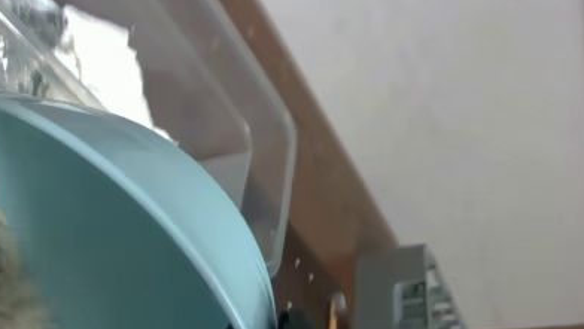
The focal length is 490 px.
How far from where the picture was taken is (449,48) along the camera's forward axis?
0.623 meters

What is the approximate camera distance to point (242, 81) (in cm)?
32.5

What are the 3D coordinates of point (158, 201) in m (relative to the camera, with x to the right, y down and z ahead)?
(-0.020, 0.006, 0.071)

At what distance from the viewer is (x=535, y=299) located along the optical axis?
1.035 meters

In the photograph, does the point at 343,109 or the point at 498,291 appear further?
the point at 498,291

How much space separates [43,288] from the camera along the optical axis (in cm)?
13.0

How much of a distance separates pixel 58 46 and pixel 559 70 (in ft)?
1.970

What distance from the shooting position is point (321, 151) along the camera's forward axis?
677mm

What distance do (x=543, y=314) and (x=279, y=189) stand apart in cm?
99.2

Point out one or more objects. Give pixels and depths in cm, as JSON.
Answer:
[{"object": "cup", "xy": [121, 234], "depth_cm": 11.8}]

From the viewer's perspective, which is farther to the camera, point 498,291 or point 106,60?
point 498,291

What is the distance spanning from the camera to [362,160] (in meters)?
0.785

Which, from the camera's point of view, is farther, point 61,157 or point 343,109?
point 343,109

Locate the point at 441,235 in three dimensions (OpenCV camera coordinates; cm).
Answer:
(27.6, 13.2, 90.9)

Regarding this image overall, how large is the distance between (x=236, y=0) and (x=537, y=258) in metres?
0.746

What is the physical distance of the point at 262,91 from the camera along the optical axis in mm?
331

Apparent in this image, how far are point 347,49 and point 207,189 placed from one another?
567 millimetres

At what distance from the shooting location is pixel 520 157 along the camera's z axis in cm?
74.5
